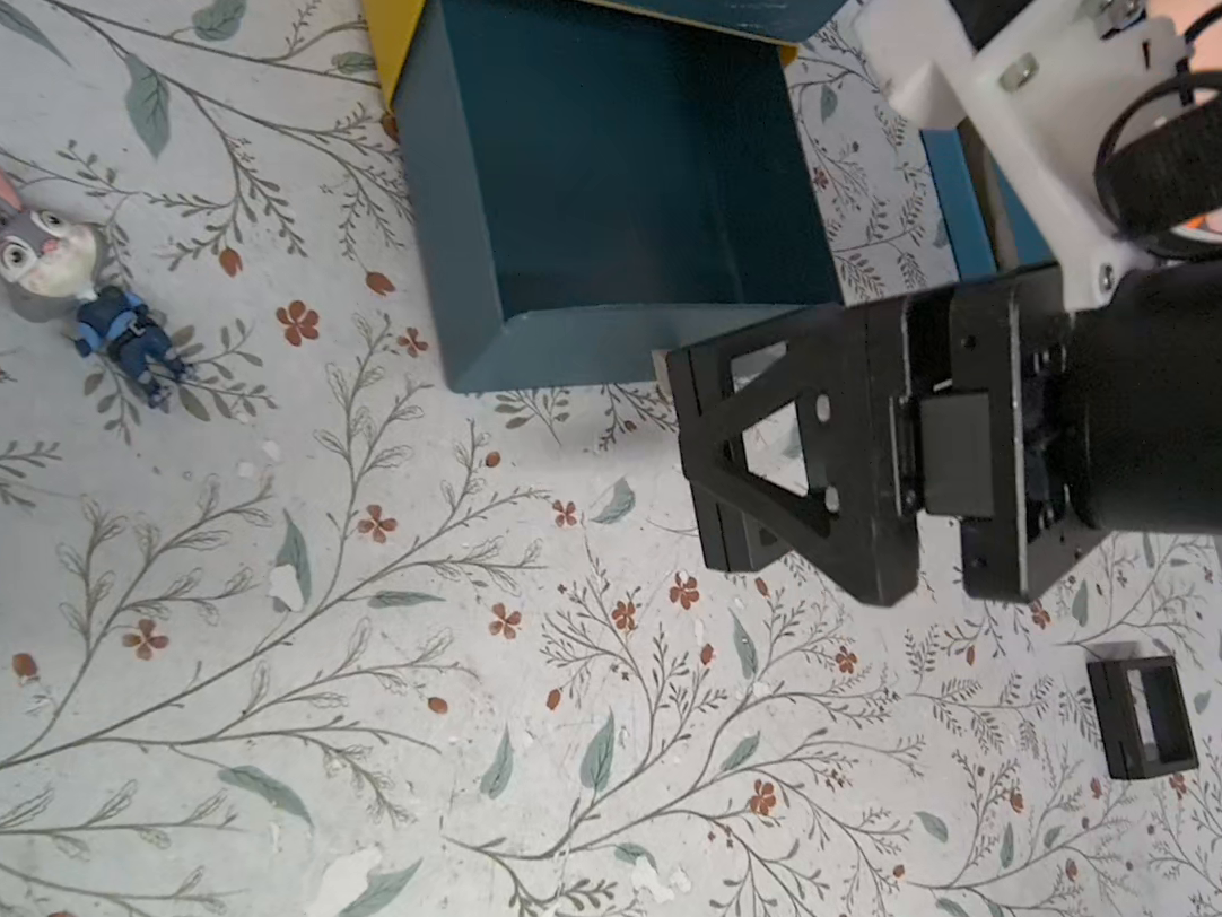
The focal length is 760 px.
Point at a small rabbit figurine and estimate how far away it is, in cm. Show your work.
Position in the image: (43, 249)
Opposite edges: (28, 314), (98, 245)
Apparent span = √((98 - 28)² + (314 - 245)²) = 98 px
Real span ≈ 2.9 cm
Distance = focal length × real span / apparent span = 760 × 2.9 / 98 = 22.5 cm
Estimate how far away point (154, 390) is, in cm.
25.3
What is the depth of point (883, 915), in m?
0.37
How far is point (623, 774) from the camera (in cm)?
31.8
